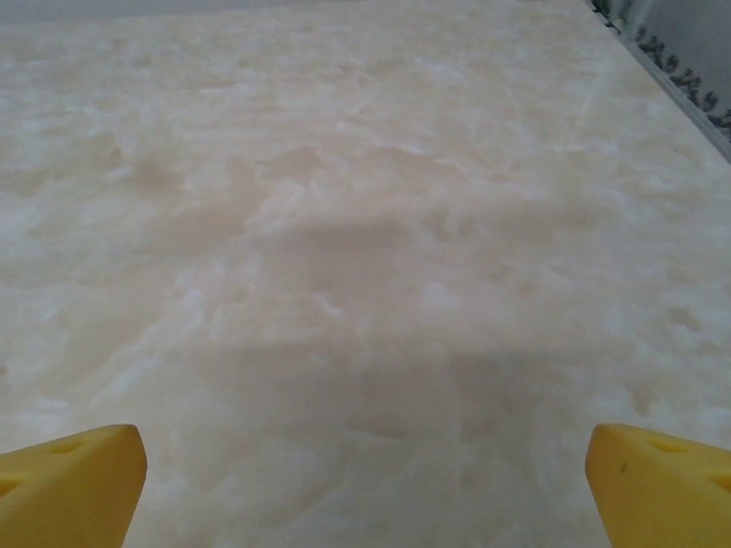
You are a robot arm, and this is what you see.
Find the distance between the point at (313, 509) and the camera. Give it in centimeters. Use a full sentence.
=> From the lens, the point at (313, 509) is about 15.6 cm away.
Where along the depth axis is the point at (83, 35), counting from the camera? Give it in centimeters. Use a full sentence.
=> The camera is separated from the point at (83, 35) by 37.2 cm.
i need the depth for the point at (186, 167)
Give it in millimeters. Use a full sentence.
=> The camera is separated from the point at (186, 167) by 268 mm.
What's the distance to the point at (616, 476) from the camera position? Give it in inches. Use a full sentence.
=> The point at (616, 476) lies at roughly 3.4 in from the camera.
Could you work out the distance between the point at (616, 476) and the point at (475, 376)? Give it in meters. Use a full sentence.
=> Between the point at (616, 476) and the point at (475, 376), the distance is 0.099 m.
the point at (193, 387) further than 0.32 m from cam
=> No
